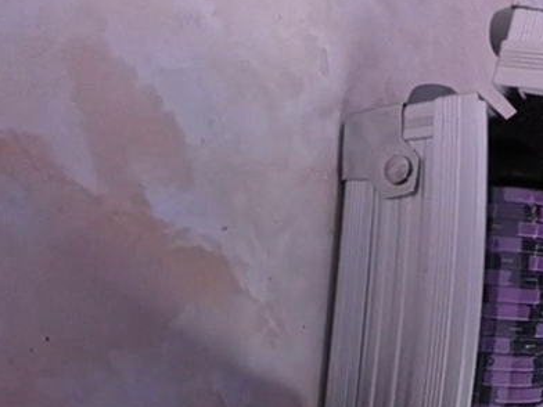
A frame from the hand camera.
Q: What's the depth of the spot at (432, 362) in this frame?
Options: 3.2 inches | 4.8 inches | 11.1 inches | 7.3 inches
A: 3.2 inches
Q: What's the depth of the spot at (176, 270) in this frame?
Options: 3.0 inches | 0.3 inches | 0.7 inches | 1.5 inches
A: 3.0 inches
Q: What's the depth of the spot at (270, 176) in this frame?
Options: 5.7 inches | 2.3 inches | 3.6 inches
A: 3.6 inches
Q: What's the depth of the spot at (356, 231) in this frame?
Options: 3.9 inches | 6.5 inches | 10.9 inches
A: 3.9 inches
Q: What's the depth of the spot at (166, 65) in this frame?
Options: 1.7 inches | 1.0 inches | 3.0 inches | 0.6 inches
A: 3.0 inches
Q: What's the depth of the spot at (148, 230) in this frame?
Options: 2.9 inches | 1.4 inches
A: 2.9 inches
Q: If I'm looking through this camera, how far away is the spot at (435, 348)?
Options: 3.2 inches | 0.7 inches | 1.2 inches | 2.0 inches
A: 3.2 inches
